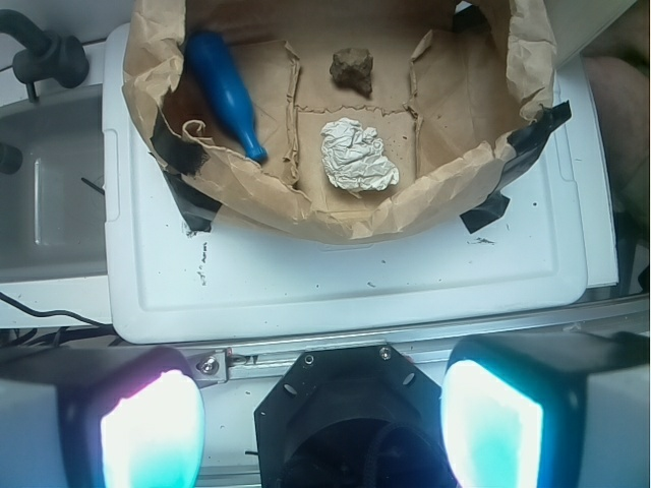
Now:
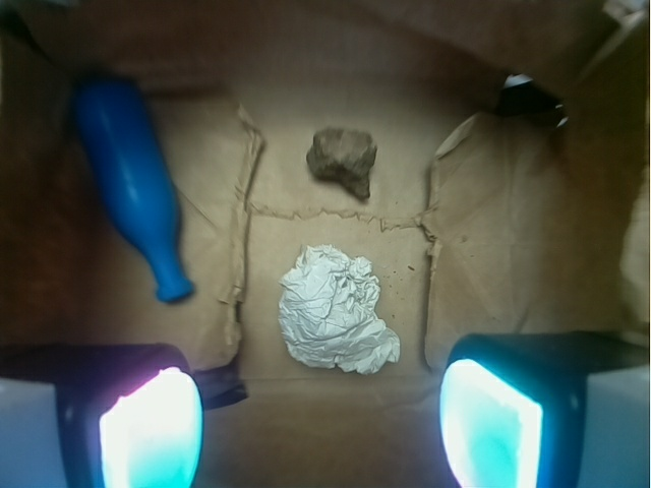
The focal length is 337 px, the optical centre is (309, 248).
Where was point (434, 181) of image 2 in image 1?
[412, 76]
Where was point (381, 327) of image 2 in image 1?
[385, 160]
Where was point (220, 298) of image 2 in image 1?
[285, 157]
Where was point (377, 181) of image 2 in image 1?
[377, 84]
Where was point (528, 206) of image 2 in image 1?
[480, 89]
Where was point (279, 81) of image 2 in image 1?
[307, 28]
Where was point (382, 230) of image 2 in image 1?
[383, 115]
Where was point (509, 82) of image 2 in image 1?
[457, 9]
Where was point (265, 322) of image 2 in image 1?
[312, 177]
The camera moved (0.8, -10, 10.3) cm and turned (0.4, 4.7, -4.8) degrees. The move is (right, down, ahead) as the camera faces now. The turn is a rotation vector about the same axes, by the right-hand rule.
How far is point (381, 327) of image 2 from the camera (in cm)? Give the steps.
Same point in image 1: (385, 160)
Lens distortion: small
With the camera's turn undone = (385, 160) rotated by (-0.4, -4.7, 4.8) degrees = (363, 169)
Disparity in y = 169 - 327 = -158 px
Pixels from centre = 169 - 248 = -79 px
Depth = (focal length * move down - pixels from centre * move ahead) / disparity = (337 * (-10) - (-79) * 10.3) / (-158) = (-3370 - (-813.7)) / (-158) = -2556.3 / (-158) = 16.2 cm
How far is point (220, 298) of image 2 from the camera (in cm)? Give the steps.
Same point in image 1: (285, 157)
Lens distortion: small
With the camera's turn undone = (285, 157) rotated by (-0.4, -4.7, 4.8) degrees = (265, 156)
Disparity in y = 156 - 298 = -142 px
Pixels from centre = 156 - 248 = -92 px
Depth = (focal length * move down - pixels from centre * move ahead) / disparity = (337 * (-10) - (-92) * 10.3) / (-142) = (-3370 - (-947.6)) / (-142) = -2422.4 / (-142) = 17.1 cm
